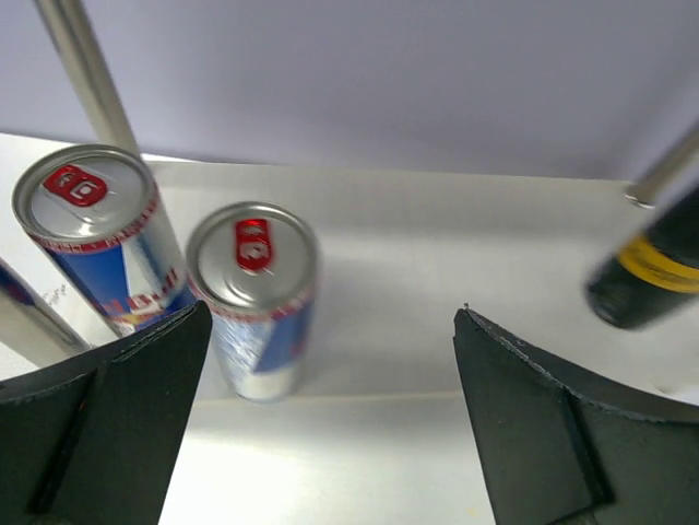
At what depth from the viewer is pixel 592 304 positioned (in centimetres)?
32.9

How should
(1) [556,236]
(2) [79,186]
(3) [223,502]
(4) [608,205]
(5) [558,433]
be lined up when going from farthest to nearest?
(4) [608,205]
(1) [556,236]
(3) [223,502]
(2) [79,186]
(5) [558,433]

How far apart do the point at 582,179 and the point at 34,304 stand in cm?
44.2

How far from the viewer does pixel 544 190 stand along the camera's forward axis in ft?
1.300

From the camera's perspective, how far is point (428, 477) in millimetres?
315

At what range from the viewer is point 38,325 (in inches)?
7.95

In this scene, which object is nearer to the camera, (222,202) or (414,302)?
(414,302)

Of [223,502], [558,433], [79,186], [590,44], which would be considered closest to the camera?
[558,433]

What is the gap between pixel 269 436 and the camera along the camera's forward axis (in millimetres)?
316

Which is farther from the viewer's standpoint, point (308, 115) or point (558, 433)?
point (308, 115)

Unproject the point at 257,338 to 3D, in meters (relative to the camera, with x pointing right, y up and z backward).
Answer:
(-0.037, -0.029, -0.173)

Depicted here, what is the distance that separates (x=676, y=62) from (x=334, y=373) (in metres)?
0.352

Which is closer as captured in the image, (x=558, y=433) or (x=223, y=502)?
(x=558, y=433)

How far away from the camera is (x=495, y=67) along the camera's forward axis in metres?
0.340

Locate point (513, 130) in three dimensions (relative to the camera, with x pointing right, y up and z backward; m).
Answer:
(0.151, 0.123, -0.387)

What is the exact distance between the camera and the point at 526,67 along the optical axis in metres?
0.338

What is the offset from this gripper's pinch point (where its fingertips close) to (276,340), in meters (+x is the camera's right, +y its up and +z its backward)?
(-0.024, -0.014, -0.029)

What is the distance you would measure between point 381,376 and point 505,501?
0.182 metres

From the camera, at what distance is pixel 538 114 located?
0.372 metres

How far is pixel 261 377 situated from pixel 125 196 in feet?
0.346

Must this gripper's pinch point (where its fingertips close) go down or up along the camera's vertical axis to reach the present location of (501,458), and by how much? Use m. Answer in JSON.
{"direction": "down", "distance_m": 0.030}

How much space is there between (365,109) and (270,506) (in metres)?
0.323

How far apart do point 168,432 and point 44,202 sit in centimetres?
11.1

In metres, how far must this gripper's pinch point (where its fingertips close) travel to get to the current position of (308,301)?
0.026

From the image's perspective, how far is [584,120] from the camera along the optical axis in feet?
1.228

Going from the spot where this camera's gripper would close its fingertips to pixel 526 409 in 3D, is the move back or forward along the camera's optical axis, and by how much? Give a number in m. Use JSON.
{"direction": "back", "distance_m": 0.059}

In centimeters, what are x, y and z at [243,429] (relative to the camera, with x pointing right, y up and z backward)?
(-7.8, -12.2, -31.7)
